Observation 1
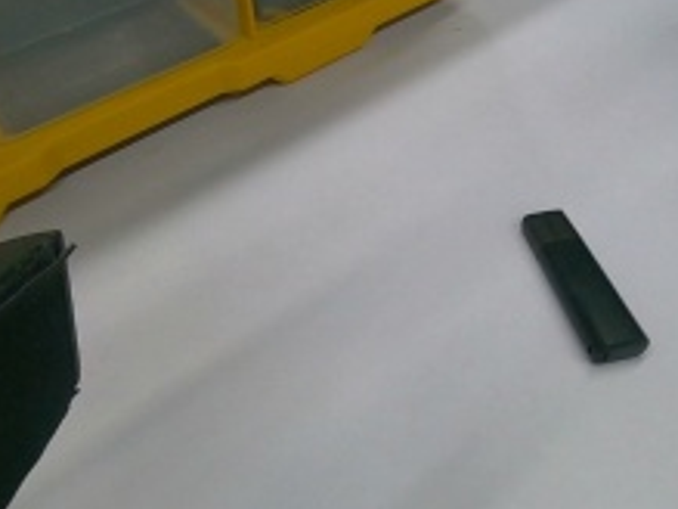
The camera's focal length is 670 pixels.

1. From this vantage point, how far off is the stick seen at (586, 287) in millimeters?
222 millimeters
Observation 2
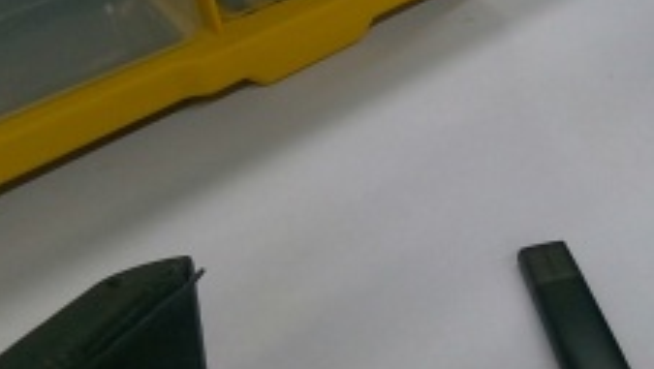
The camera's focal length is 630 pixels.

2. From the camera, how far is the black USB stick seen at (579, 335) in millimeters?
164 millimeters
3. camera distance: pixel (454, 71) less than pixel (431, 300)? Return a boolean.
false
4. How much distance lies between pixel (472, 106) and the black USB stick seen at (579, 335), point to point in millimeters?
114 millimeters
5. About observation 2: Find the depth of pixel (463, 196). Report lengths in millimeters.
217 millimeters
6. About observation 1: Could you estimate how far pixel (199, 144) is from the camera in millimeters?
284 millimeters
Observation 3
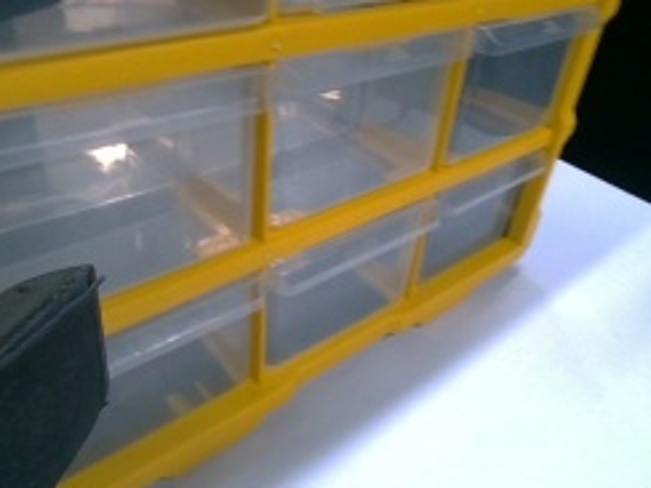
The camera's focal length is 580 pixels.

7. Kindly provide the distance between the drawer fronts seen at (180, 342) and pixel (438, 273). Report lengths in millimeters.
218 millimeters
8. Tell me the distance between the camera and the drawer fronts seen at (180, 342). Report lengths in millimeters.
241 millimeters
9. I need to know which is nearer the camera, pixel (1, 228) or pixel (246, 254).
pixel (1, 228)
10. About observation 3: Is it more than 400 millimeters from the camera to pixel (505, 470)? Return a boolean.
false
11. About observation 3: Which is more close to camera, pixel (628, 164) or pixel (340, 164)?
pixel (340, 164)
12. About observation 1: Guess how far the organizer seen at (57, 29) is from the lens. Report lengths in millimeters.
237 millimeters
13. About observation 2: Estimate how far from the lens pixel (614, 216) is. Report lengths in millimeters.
202 millimeters
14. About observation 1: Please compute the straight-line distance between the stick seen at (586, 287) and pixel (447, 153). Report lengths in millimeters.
85 millimeters
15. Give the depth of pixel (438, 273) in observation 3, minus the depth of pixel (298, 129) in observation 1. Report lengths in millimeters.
116 millimeters
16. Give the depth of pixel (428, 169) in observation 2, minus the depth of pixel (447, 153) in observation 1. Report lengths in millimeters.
-51 millimeters
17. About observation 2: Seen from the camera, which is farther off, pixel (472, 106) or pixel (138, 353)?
pixel (472, 106)
